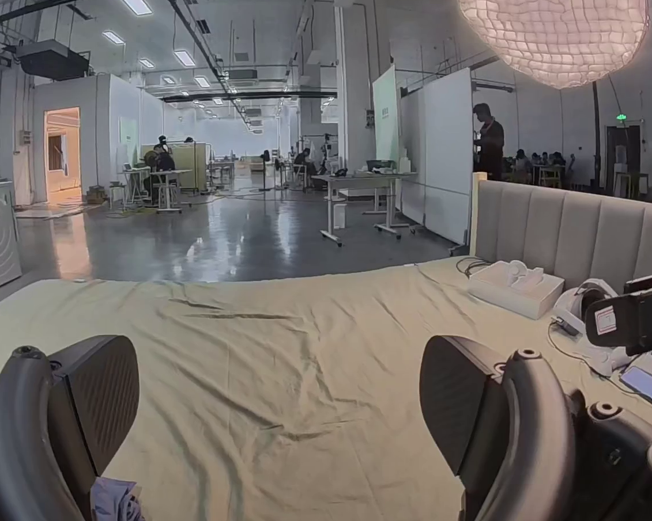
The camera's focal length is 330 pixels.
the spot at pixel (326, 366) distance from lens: 2.4 ft
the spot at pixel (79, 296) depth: 3.2 ft
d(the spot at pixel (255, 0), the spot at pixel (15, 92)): 19.8 ft
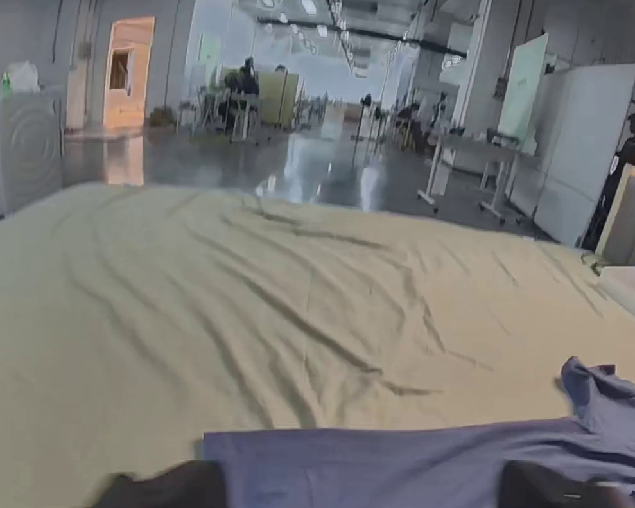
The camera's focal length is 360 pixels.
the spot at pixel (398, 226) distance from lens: 3.3 ft
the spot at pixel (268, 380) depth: 1.3 ft
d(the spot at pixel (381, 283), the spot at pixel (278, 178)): 10.3 ft
